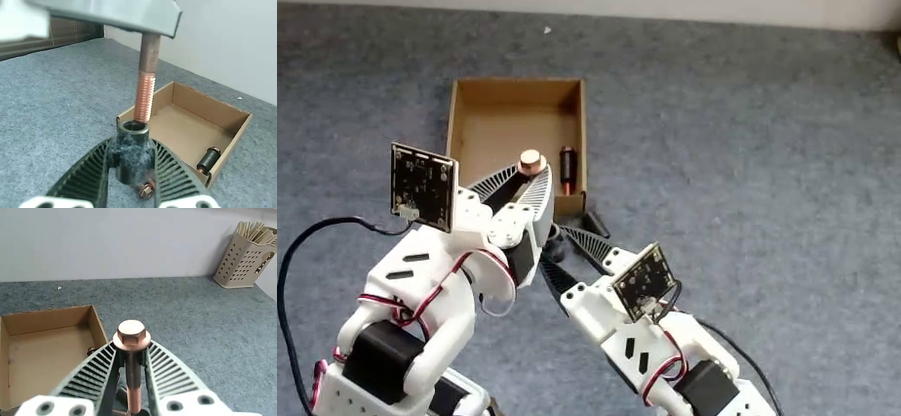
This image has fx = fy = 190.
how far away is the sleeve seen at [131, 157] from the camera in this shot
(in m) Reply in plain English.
The camera is 0.102 m from the sleeve seen at [131, 157].
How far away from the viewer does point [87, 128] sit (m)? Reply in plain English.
It's about 0.343 m away.
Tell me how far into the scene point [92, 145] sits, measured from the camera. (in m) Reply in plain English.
The camera is 0.312 m from point [92, 145].
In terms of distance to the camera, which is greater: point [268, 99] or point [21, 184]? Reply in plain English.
It would be point [268, 99].
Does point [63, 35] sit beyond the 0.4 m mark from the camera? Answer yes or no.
yes
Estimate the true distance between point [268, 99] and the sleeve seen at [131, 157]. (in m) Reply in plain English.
Close to 0.436 m.
